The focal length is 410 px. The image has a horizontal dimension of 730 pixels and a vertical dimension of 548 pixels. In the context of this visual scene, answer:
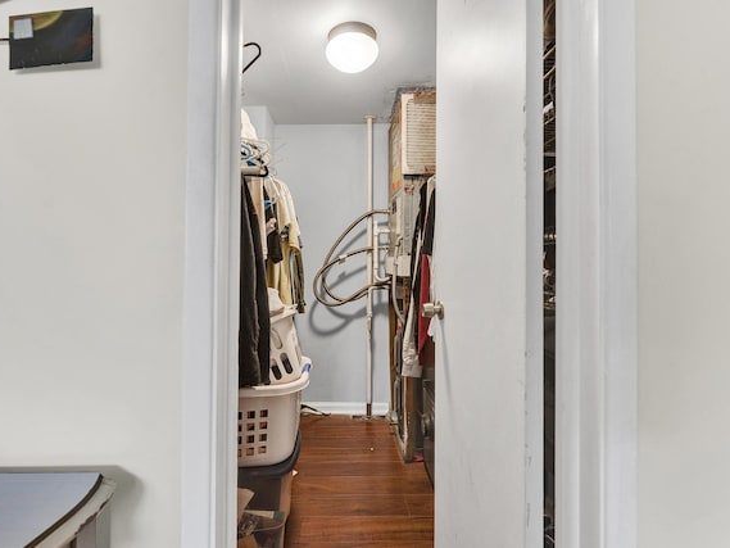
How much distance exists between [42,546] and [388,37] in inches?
90.5

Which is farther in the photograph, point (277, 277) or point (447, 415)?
point (277, 277)

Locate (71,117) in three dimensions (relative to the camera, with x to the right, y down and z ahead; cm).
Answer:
(-55, -29, 76)

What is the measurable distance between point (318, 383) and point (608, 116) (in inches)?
113

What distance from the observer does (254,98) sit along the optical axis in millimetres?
2766

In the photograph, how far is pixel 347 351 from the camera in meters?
3.23

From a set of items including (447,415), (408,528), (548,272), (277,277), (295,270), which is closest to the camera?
(548,272)

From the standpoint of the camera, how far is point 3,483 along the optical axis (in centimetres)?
67

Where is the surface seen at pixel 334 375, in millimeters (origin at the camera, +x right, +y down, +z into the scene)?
(-242, 788, 3214)

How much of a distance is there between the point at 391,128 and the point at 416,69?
572 mm

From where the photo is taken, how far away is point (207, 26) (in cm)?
74

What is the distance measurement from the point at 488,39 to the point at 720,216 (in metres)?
0.56

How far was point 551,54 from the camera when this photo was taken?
963 millimetres

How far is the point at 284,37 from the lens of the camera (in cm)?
209

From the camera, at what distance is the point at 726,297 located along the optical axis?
588mm

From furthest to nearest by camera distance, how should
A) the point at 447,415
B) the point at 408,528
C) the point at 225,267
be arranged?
the point at 408,528
the point at 447,415
the point at 225,267

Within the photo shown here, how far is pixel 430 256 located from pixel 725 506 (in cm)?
135

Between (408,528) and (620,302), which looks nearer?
(620,302)

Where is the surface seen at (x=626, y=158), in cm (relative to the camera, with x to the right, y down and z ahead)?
(40, -18, 65)

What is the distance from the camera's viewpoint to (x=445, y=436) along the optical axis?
121 cm

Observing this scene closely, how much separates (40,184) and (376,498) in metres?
1.85

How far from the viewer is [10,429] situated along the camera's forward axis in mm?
747

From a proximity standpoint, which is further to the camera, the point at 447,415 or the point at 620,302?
the point at 447,415
